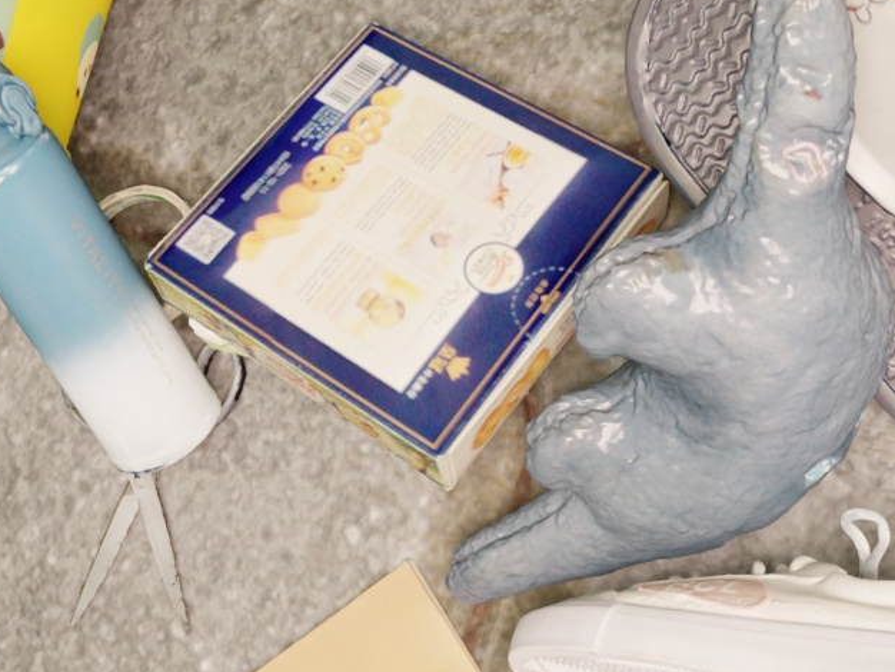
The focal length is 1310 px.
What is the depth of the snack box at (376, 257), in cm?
63.3
